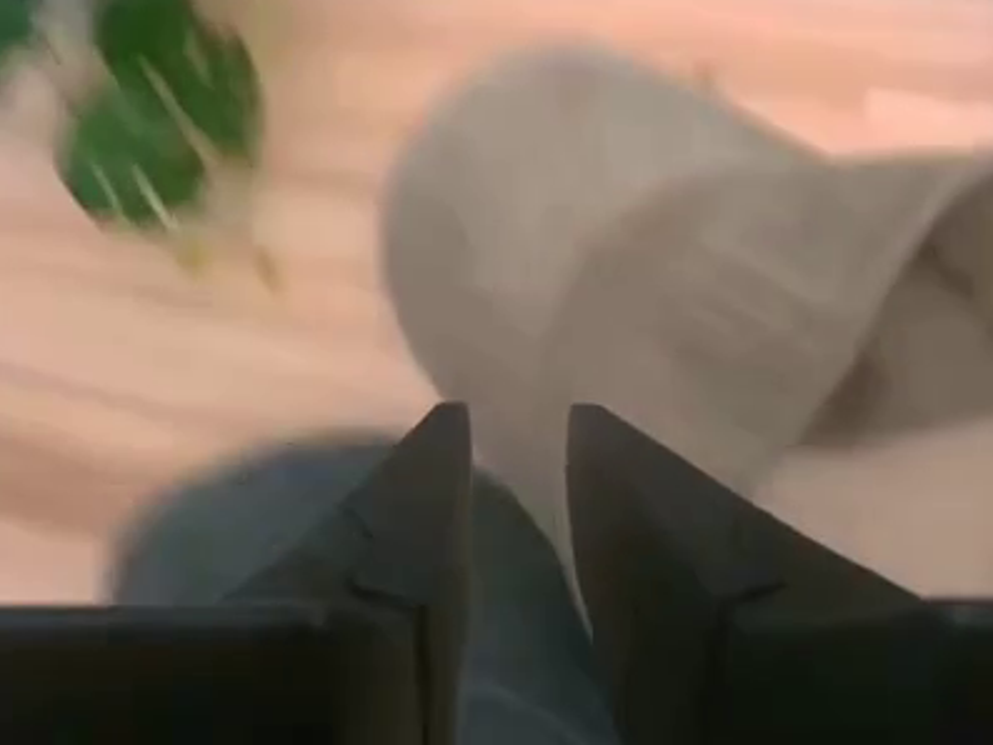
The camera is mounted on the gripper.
The side offset from the fingertips to the beige hat at (704, 273) works out to 0.053 metres right.
Aiming the tool tip at the dark hat at (228, 533) without moving forward requires 0.076 metres left and 0.096 metres down.
You point straight at the plant after moving 0.122 metres left and 0.050 metres up.
The forward offset of the beige hat at (704, 273) from the gripper's fingertips along the gripper's pointing direction is 0.095 metres.
